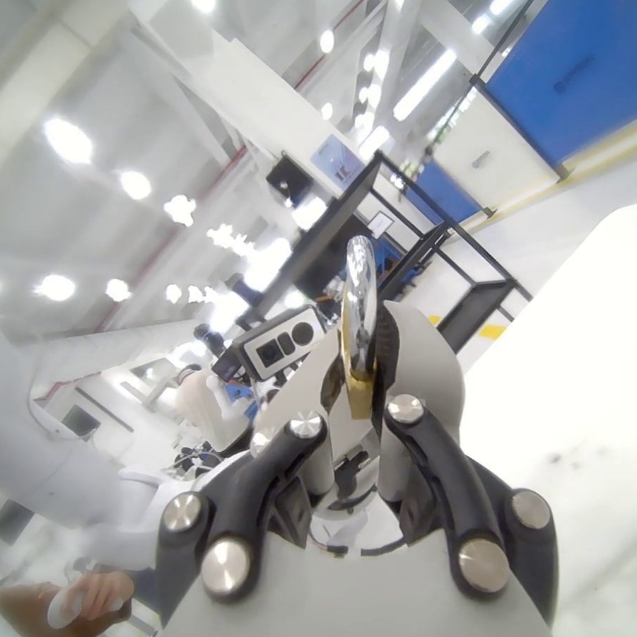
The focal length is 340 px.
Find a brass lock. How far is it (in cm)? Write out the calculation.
Pixel: (357, 393)
Edge pixels: (338, 327), (375, 327)
Apparent size = 375 - 338 = 37 px
Real size ≈ 1.2 cm
Depth = focal length · real size / apparent size = 340 · 1.2 / 37 = 11.0 cm
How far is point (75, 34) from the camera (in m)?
2.01
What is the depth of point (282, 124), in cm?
286.8
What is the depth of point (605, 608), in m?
0.22
